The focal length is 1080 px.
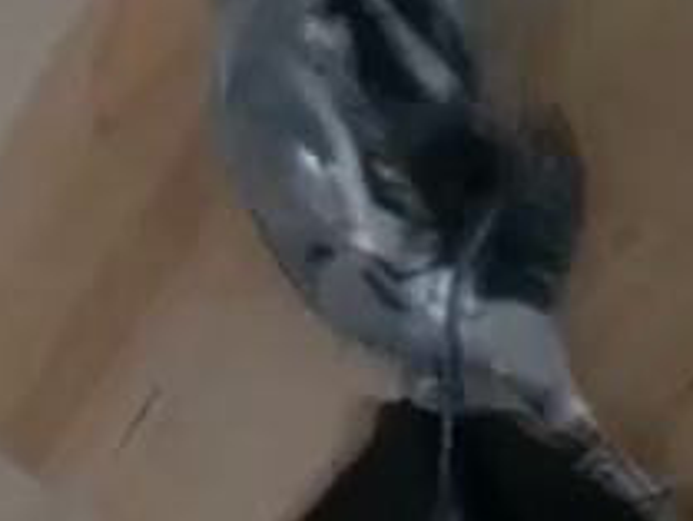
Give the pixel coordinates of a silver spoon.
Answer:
(409, 194)

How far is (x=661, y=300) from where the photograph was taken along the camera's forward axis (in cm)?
12.0

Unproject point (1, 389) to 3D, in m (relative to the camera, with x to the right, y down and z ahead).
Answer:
(-0.045, 0.017, 0.140)

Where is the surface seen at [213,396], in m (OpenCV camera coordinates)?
(-0.016, 0.017, 0.134)

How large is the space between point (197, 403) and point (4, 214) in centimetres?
3.3

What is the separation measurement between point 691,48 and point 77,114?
2.74 inches

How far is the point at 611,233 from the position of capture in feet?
0.389

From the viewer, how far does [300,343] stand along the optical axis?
130mm

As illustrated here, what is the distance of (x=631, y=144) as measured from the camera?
116 mm

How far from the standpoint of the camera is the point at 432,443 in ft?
0.324

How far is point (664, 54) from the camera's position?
0.369 feet

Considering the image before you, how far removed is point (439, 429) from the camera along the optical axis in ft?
0.346

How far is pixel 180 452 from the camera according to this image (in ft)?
0.450

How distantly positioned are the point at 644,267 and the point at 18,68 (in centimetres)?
7.6
